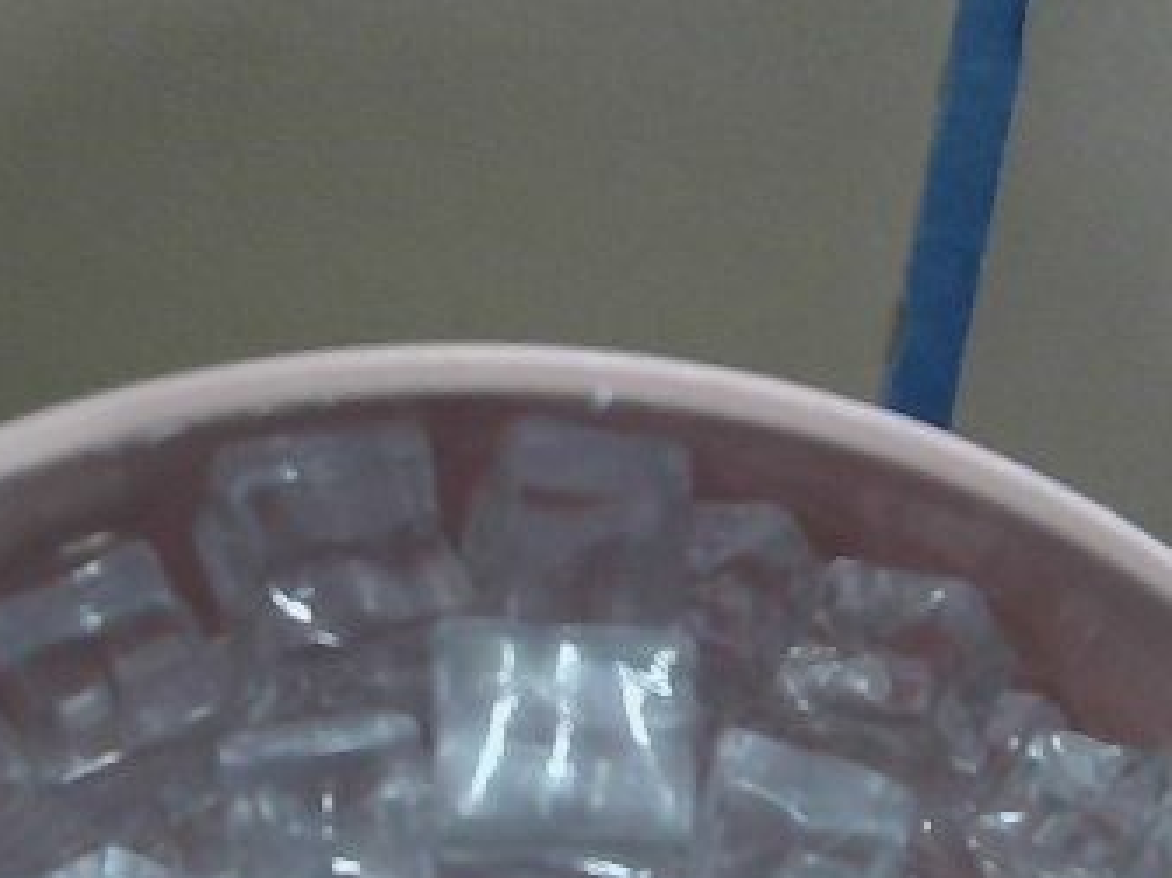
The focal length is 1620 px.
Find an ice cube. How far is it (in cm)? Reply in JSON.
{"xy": [572, 540], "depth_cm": 16.5}
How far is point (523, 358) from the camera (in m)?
0.119
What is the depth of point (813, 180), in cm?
21.7
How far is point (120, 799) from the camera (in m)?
0.175
